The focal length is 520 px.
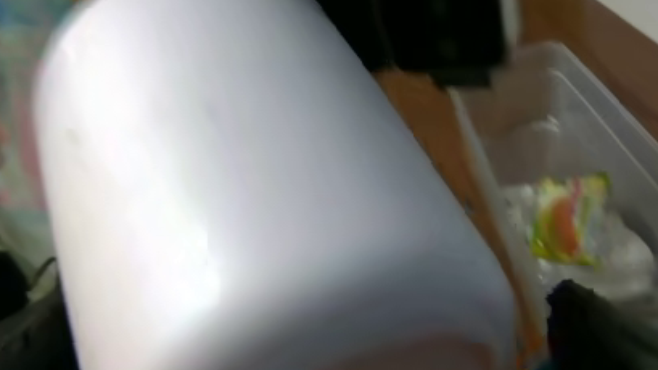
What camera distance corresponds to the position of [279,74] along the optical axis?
0.278ft

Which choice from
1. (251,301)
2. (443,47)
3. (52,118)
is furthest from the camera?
(443,47)

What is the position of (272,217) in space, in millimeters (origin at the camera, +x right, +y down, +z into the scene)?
(-7, 4, 69)

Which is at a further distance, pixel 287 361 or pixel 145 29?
pixel 145 29

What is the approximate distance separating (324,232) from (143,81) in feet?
0.132

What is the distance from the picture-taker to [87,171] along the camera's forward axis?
0.260ft

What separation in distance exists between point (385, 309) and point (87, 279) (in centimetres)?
4.3

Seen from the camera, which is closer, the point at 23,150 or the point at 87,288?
the point at 87,288

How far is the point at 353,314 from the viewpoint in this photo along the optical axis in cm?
6.6

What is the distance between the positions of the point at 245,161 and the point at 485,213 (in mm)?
507

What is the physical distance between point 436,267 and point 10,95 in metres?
1.077

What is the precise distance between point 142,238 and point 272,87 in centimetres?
3.0

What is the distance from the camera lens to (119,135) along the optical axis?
79 mm

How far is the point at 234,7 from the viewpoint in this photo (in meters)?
0.095

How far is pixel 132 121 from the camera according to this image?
79mm

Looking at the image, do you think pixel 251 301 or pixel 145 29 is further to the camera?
pixel 145 29

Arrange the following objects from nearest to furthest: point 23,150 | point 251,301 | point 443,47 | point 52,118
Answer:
1. point 251,301
2. point 52,118
3. point 443,47
4. point 23,150

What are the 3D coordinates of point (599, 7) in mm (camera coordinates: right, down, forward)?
(415, -274, 797)

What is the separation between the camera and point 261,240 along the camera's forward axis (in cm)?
6.7

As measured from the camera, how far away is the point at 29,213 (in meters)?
1.119

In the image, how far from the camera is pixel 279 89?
0.271 feet

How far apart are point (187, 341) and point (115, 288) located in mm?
15

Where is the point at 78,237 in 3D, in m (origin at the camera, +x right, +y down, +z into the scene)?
(-0.038, 0.008, 0.078)
